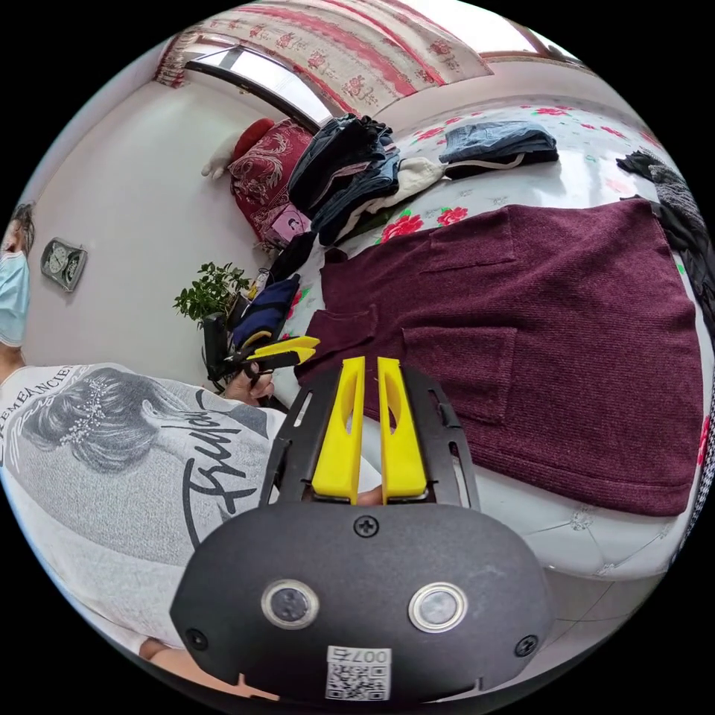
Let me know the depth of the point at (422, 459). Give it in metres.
Around 0.067 metres.
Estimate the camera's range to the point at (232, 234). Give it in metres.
1.396 metres from the camera.
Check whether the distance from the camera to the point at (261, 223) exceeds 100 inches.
No
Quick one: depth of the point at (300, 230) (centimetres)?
Depth: 128.7 centimetres.
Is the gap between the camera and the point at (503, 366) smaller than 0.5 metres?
Yes
